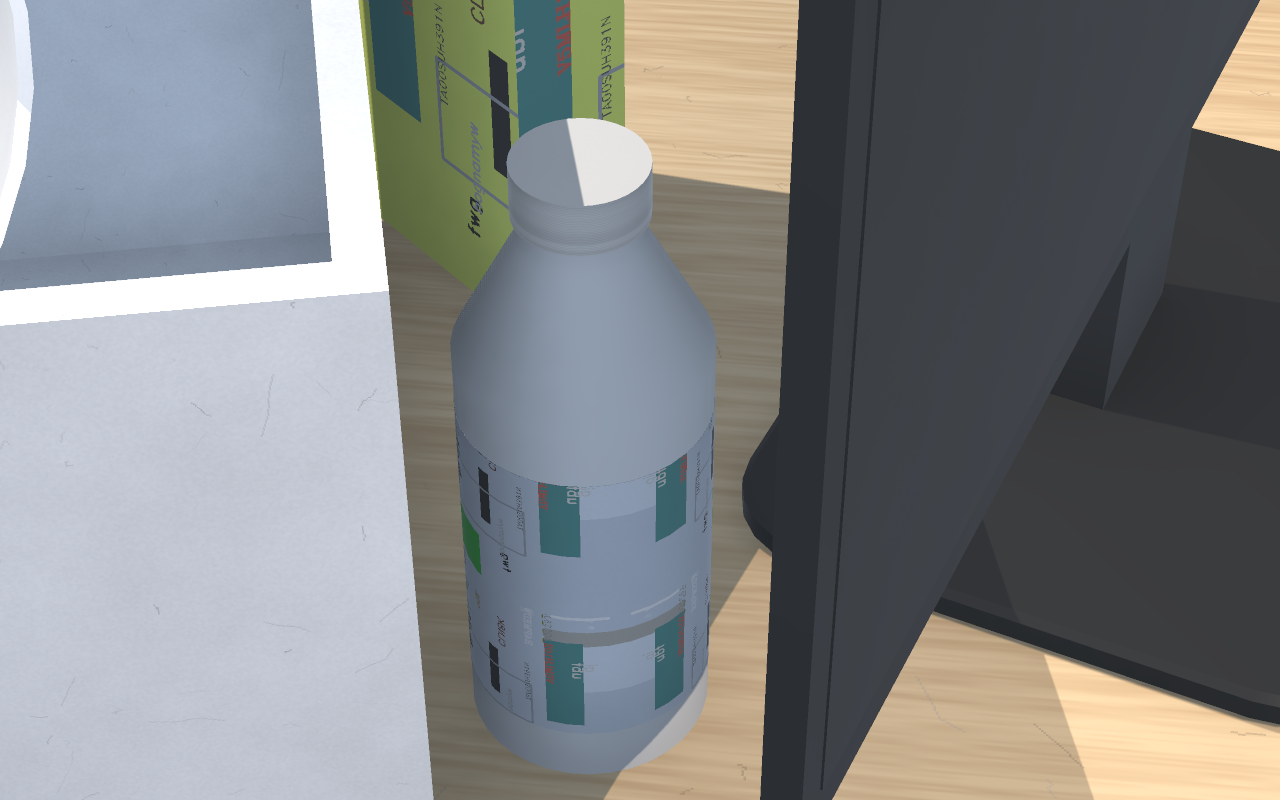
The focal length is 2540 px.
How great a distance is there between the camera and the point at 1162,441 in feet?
2.236

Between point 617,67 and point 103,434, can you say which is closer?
point 103,434

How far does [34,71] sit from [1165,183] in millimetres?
312

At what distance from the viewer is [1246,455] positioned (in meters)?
0.678

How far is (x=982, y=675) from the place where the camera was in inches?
24.94

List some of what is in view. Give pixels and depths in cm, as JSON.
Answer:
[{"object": "bottle", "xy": [585, 463], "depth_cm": 54.1}]

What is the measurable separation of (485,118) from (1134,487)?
0.656ft

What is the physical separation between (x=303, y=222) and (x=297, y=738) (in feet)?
1.020

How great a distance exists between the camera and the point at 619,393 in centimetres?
53.4

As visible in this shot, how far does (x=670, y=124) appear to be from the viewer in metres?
0.804

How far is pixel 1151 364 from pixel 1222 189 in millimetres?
86

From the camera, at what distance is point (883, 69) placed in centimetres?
35.7

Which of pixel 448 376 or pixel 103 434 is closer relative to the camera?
pixel 103 434

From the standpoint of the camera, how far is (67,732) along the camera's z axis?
460 millimetres

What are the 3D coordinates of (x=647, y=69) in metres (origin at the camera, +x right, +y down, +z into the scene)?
(0.002, -0.107, 0.827)

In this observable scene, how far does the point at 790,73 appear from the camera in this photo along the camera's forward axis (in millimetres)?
825

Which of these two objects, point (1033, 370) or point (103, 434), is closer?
point (103, 434)

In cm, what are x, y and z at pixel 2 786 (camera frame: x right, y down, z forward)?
(-11.7, 7.1, 46.7)
